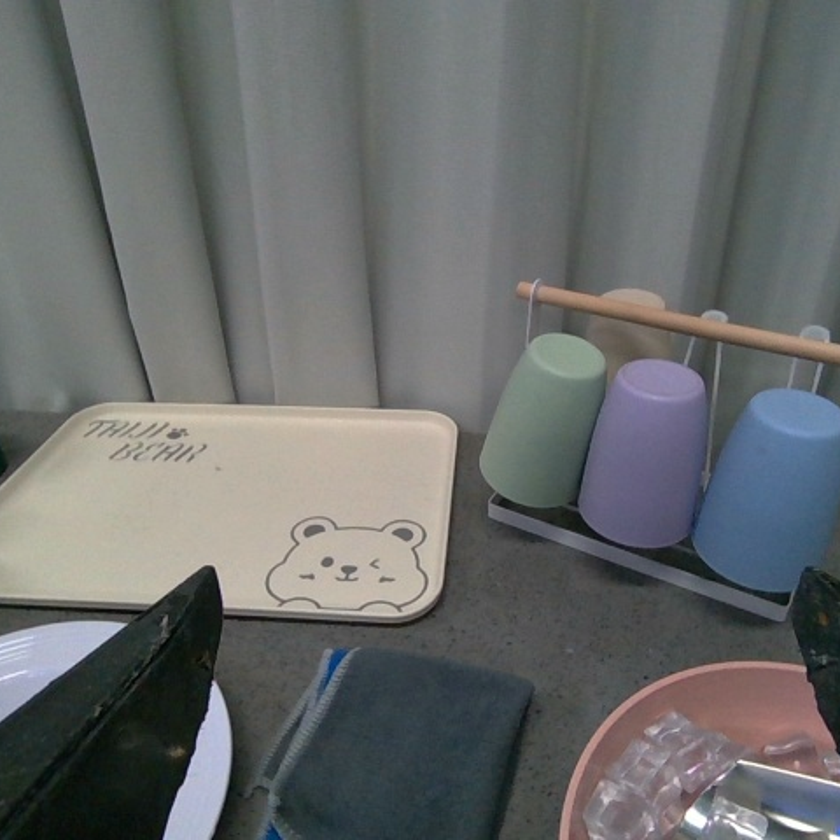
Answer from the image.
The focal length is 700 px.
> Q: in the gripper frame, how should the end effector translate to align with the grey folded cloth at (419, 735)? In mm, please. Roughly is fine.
Go 18 mm to the left and 259 mm down.
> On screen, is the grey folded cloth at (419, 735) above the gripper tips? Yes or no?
No.
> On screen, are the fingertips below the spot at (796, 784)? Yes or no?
No.
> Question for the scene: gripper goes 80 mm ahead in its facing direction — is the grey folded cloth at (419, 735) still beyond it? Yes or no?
yes
